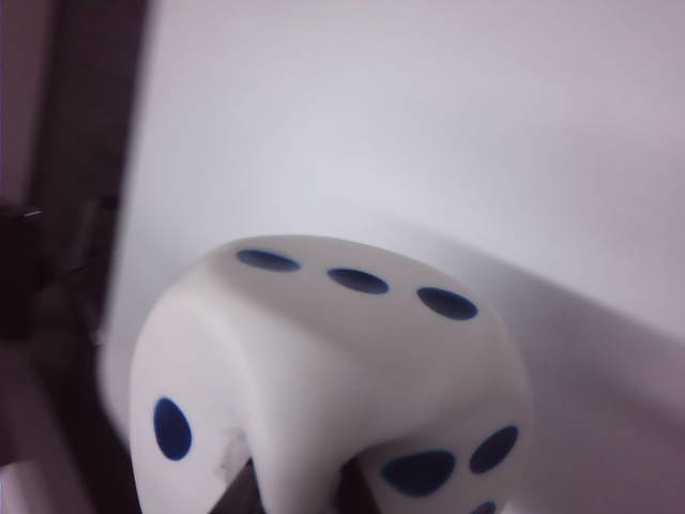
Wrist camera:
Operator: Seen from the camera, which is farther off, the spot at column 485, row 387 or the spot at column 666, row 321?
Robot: The spot at column 666, row 321.
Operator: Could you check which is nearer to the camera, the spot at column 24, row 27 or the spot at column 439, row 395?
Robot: The spot at column 439, row 395.
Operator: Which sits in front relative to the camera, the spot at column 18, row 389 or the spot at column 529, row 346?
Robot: The spot at column 529, row 346.
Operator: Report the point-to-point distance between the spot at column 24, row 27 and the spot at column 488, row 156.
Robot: Roughly 128.9 in.
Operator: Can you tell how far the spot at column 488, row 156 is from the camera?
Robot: Roughly 8.2 in.
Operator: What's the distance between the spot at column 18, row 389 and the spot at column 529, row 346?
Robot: Roughly 126.7 in.
